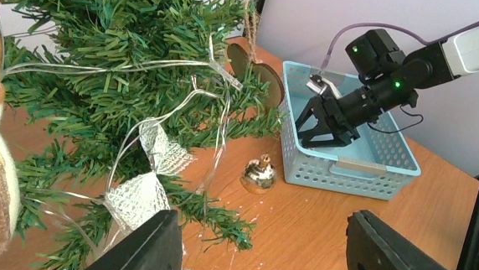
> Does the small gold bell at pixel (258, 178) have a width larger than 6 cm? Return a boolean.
false
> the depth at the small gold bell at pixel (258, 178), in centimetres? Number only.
33.8
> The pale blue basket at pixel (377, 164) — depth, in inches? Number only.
19.5
